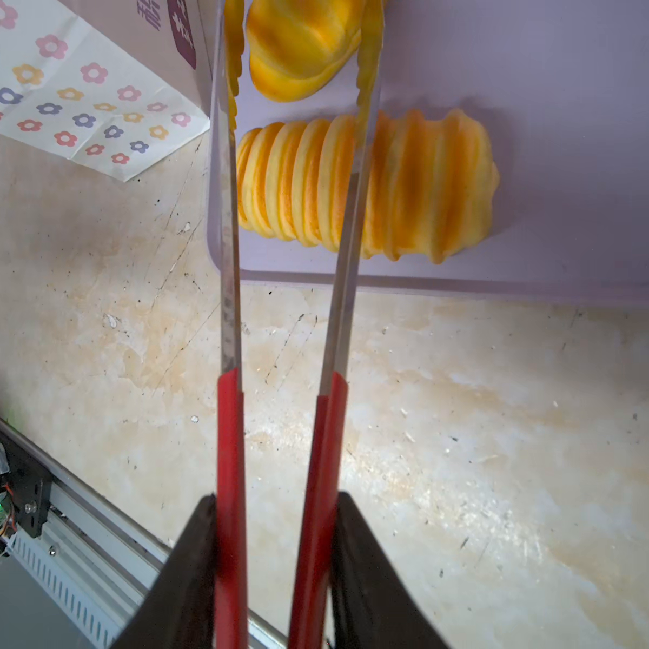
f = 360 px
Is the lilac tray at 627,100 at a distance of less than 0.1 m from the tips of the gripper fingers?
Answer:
no
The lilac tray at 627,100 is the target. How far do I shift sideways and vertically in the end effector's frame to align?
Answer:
right by 0.152 m, up by 0.095 m
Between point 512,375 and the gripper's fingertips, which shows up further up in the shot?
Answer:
point 512,375
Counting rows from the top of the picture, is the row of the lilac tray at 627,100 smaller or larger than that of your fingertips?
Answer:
smaller
